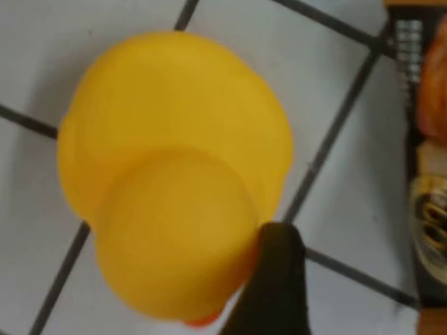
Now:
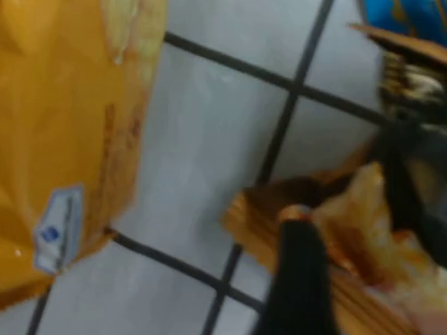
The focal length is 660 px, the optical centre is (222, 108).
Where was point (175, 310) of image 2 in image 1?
out of view
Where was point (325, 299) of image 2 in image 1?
on the gripper
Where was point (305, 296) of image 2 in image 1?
on the gripper
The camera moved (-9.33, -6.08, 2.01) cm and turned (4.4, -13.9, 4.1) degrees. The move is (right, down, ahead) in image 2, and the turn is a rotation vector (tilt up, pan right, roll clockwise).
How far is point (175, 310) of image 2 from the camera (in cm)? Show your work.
In image 1: out of view, so can't triangulate
Estimated depth ≈ 19.2 cm
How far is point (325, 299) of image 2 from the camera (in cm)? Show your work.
In image 1: it moves with the camera, so can't triangulate
Estimated depth ≈ 8.6 cm
